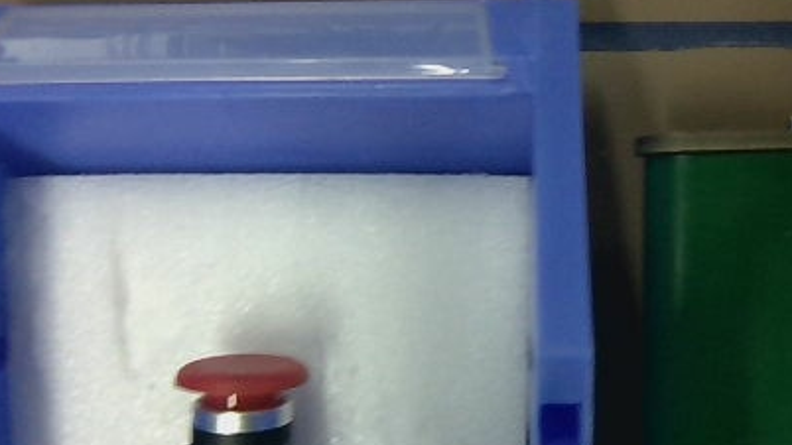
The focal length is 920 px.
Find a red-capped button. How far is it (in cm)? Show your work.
Pixel: (237, 382)
Endpoints: (176, 382), (304, 382)
Size in pixels = 304 − 176 = 128 px
Physical size ≈ 3.7 cm
Depth = focal length × physical size ÷ size in pixels = 920 × 3.7 ÷ 128 = 26.6 cm
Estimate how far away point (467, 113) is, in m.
0.268
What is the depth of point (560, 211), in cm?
21.9
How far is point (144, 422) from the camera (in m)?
0.317
